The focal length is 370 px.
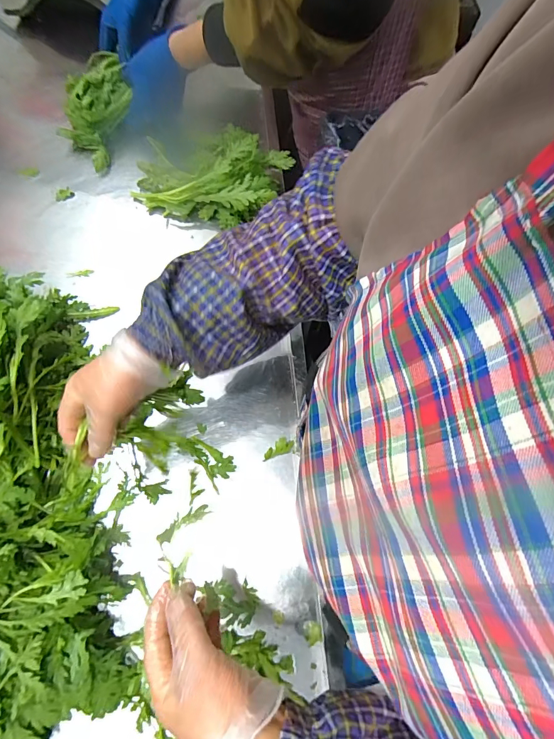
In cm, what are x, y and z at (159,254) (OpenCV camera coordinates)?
(-19.0, -18.6, 60.0)

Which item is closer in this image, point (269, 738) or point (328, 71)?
point (269, 738)

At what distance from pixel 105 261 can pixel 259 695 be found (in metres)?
0.563

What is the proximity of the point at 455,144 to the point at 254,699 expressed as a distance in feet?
1.151

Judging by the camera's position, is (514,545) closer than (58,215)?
Yes

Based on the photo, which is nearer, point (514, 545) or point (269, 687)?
point (514, 545)

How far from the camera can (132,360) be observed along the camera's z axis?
30.9 centimetres

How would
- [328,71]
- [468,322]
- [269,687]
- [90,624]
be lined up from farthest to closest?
[328,71], [90,624], [269,687], [468,322]

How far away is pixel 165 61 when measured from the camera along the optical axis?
20.95 inches

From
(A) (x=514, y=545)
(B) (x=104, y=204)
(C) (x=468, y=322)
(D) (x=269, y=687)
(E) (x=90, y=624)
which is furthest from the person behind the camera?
(B) (x=104, y=204)

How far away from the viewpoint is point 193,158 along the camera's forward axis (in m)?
0.685

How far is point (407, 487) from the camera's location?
0.163m

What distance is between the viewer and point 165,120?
61.8cm

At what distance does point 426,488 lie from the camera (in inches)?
6.15

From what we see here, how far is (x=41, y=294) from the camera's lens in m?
0.499

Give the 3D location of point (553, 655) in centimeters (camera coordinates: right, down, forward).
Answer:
(8.7, 9.0, 11.7)

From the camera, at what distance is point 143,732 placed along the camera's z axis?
0.366 metres

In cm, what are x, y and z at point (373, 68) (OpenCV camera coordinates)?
(13.6, -42.5, 52.6)

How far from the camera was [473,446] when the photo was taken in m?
0.147

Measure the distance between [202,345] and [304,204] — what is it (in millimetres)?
150

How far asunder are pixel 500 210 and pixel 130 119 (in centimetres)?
65.7

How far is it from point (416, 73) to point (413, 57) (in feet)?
0.081

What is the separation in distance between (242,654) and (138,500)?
0.650ft
